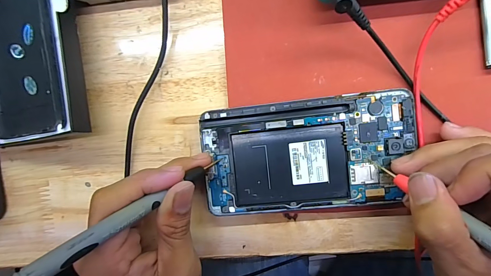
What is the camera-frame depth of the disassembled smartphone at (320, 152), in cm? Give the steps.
Opposite edges: (209, 171), (415, 148)
Actual size parallel to the image plane ≈ 14.8 cm
Size in the image = √((415 - 209)² + (171 - 148)²) = 207 px
Focal length ≈ 290 px
Distance = focal length × actual size / size in the image = 290 × 14.8 / 207 = 20.7 cm
